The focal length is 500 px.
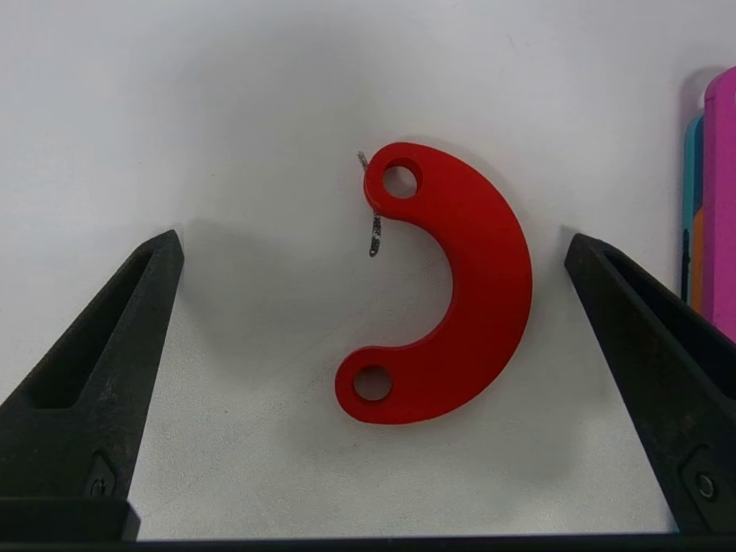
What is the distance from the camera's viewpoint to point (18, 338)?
0.402ft

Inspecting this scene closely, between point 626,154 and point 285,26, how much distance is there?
0.318 feet

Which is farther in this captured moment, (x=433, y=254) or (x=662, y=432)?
(x=433, y=254)

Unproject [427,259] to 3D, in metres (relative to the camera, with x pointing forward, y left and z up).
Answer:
(0.130, -0.015, 0.004)

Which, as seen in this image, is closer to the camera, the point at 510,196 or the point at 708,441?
the point at 708,441

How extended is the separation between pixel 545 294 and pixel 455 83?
6.0 cm

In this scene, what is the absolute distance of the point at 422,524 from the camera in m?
0.128

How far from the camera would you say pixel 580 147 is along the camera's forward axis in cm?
13.3

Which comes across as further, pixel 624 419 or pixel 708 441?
pixel 624 419

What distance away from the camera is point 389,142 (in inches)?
5.13

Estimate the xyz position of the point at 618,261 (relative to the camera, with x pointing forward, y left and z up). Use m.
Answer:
(0.108, -0.053, 0.003)

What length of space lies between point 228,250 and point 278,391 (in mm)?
39

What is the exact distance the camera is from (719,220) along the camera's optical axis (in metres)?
0.122

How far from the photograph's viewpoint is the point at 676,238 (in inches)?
5.29

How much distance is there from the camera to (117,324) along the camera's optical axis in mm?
85

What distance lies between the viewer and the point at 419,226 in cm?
12.6

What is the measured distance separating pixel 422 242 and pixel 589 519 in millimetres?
83

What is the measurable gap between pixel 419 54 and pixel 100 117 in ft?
0.283

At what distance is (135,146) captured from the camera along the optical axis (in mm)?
126

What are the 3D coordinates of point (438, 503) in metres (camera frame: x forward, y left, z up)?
(0.128, -0.018, -0.058)

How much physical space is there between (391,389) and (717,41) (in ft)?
0.419
